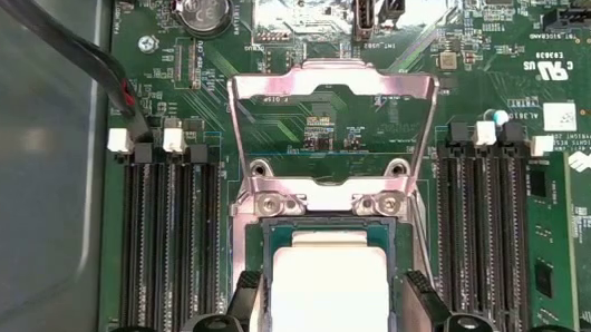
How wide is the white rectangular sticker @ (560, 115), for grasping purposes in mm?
13 millimeters
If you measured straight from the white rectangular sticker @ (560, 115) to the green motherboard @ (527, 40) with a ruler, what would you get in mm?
33 millimeters
